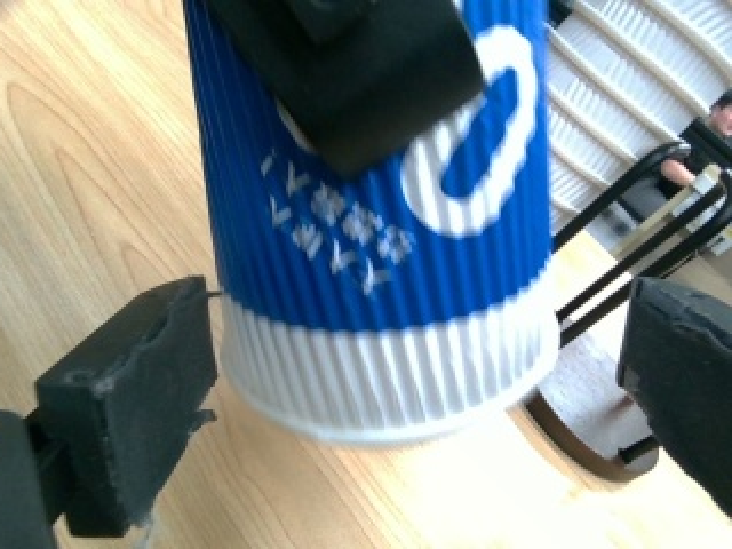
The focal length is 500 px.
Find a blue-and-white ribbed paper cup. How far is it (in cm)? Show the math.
Location: (392, 337)
Edges: (213, 225), (547, 210)
Span in pixels = √((547 - 213)² + (225 - 210)²) = 334 px
True span ≈ 5.3 cm
Distance = focal length × true span / span in pixels = 500 × 5.3 / 334 = 7.9 cm
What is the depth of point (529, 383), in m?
0.085
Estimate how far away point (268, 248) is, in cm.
7.1
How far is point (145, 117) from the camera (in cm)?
23.2
